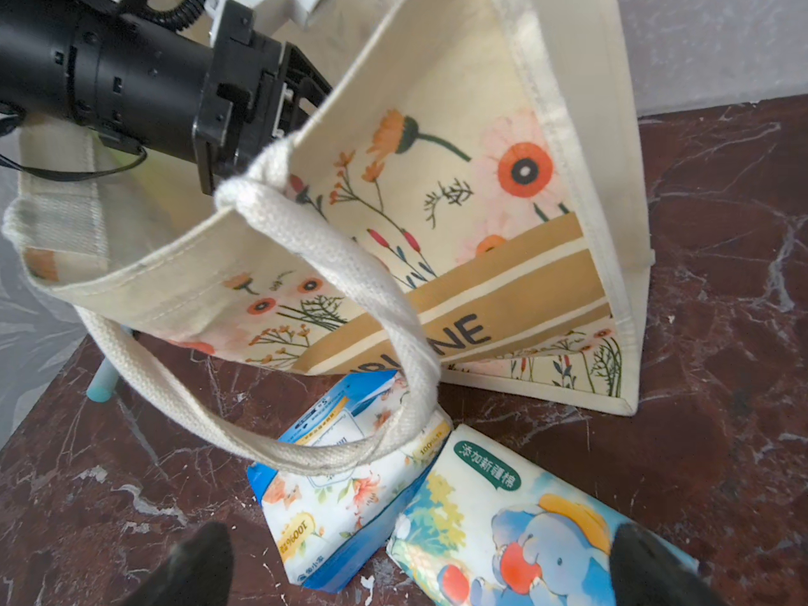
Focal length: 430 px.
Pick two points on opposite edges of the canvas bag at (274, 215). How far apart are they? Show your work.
Actual size ~ 32.2 cm
Edges: (25, 263), (638, 145)
Apparent size = sqrt((638 - 25)**2 + (263 - 145)**2) = 624 px
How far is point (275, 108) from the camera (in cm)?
20.8
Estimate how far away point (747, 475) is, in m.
0.259
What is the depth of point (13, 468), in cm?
53.7
